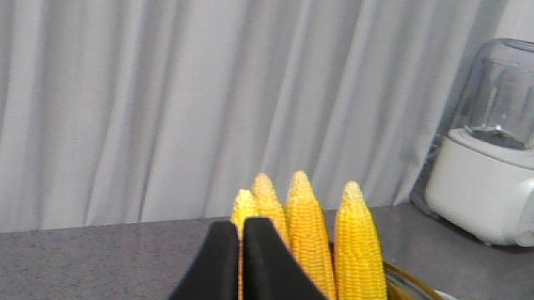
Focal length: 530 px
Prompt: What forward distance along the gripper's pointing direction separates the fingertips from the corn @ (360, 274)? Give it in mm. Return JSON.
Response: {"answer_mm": 322}

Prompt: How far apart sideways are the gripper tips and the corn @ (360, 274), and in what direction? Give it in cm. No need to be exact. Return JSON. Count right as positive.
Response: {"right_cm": 13}

